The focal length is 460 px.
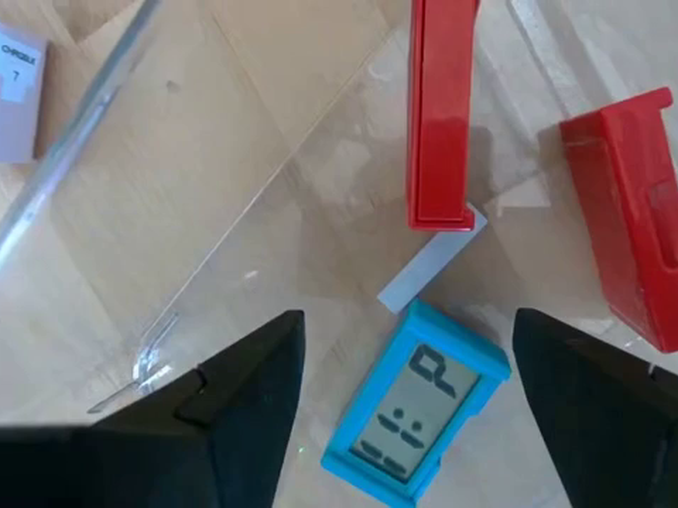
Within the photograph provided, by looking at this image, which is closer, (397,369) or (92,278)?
(397,369)

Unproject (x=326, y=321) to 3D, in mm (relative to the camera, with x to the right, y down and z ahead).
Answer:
(-4, 23, 161)

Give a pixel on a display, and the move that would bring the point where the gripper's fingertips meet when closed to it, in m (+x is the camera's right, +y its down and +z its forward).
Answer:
[415, 402], offset (0.005, 0.028, 0.032)

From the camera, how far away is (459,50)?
101mm

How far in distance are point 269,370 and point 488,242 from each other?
0.09 m

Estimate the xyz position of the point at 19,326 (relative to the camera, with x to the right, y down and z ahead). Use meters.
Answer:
(-0.125, 0.029, 0.189)

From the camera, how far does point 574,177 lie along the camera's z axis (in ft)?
0.44

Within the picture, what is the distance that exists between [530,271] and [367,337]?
5.9 cm

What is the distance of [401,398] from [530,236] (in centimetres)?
6.5

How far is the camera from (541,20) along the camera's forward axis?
0.428 feet

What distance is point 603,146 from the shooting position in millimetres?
103

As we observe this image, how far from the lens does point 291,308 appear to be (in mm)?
163

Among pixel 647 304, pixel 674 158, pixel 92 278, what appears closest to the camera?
pixel 647 304

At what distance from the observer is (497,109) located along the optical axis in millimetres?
137

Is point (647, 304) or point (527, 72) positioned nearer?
point (647, 304)

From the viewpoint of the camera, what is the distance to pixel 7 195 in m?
0.18

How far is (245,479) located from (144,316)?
12.1 centimetres

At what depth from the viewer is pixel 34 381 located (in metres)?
0.19
